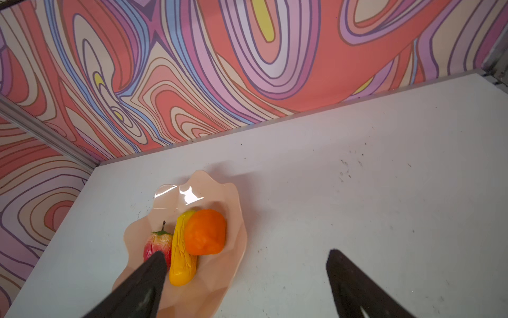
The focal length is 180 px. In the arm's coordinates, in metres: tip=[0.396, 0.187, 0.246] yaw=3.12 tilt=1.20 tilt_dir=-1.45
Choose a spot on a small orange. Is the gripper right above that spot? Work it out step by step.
Small orange: pixel (205, 229)
Going straight down, the gripper lands at: (295, 299)
Error right in the picture ≈ -0.121 m
Error up in the picture ≈ 0.086 m
Picture right, in the arm's axes = (cos(yaw), sin(yaw)) = (cos(3.12), sin(3.12)) = (-1.000, 0.022)
Picture up, in the arm's axes = (-sin(yaw), cos(yaw)) = (-0.022, -1.000)
Move = error right × picture right + error up × picture up = -0.121 × (-1.000, 0.022) + 0.086 × (-0.022, -1.000) = (0.119, -0.089) m
New position = tip + move = (0.396, 0.187) + (0.119, -0.089) = (0.515, 0.098) m
Length of the move = √(0.119² + (-0.089)²) = 0.149 m
Lined up (within 0.02 m)? 0.149 ≥ 0.02, so no
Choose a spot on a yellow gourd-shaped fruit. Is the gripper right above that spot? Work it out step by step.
Yellow gourd-shaped fruit: pixel (182, 269)
Going straight down, the gripper lands at: (295, 299)
Error right in the picture ≈ -0.173 m
Error up in the picture ≈ 0.040 m
Picture right, in the arm's axes = (cos(yaw), sin(yaw)) = (cos(3.12), sin(3.12)) = (-1.000, 0.022)
Picture up, in the arm's axes = (-sin(yaw), cos(yaw)) = (-0.022, -1.000)
Move = error right × picture right + error up × picture up = -0.173 × (-1.000, 0.022) + 0.040 × (-0.022, -1.000) = (0.172, -0.044) m
New position = tip + move = (0.396, 0.187) + (0.172, -0.044) = (0.568, 0.143) m
Length of the move = √(0.172² + (-0.044)²) = 0.178 m
Lined up (within 0.02 m)? 0.178 ≥ 0.02, so no
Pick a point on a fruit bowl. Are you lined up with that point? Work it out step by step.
Fruit bowl: pixel (194, 299)
Going straight down, the gripper lands at: (295, 299)
Error right in the picture ≈ -0.152 m
Error up in the picture ≈ 0.003 m
Picture right, in the arm's axes = (cos(yaw), sin(yaw)) = (cos(3.12), sin(3.12)) = (-1.000, 0.022)
Picture up, in the arm's axes = (-sin(yaw), cos(yaw)) = (-0.022, -1.000)
Move = error right × picture right + error up × picture up = -0.152 × (-1.000, 0.022) + 0.003 × (-0.022, -1.000) = (0.152, -0.006) m
New position = tip + move = (0.396, 0.187) + (0.152, -0.006) = (0.548, 0.181) m
Length of the move = √(0.152² + (-0.006)²) = 0.152 m
Lined up (within 0.02 m)? 0.152 ≥ 0.02, so no
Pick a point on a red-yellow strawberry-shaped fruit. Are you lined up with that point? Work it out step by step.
Red-yellow strawberry-shaped fruit: pixel (159, 242)
Going straight down, the gripper lands at: (295, 299)
Error right in the picture ≈ -0.221 m
Error up in the picture ≈ 0.081 m
Picture right, in the arm's axes = (cos(yaw), sin(yaw)) = (cos(3.12), sin(3.12)) = (-1.000, 0.022)
Picture up, in the arm's axes = (-sin(yaw), cos(yaw)) = (-0.022, -1.000)
Move = error right × picture right + error up × picture up = -0.221 × (-1.000, 0.022) + 0.081 × (-0.022, -1.000) = (0.219, -0.086) m
New position = tip + move = (0.396, 0.187) + (0.219, -0.086) = (0.615, 0.101) m
Length of the move = √(0.219² + (-0.086)²) = 0.235 m
Lined up (within 0.02 m)? 0.235 ≥ 0.02, so no
